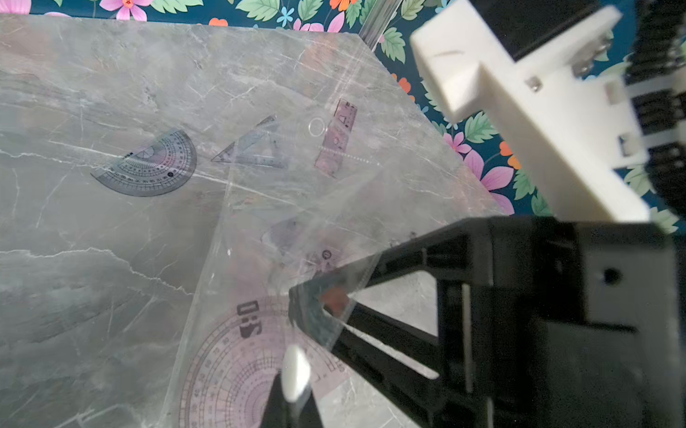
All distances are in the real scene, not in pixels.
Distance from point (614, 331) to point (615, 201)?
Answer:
The real-world distance between point (615, 201) and point (614, 331) is approximately 1.1 in.
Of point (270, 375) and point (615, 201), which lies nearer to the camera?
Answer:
Depth-wise, of point (270, 375) and point (615, 201), the nearer is point (615, 201).
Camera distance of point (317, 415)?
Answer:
By my estimate, point (317, 415) is 2.9 in from the camera.
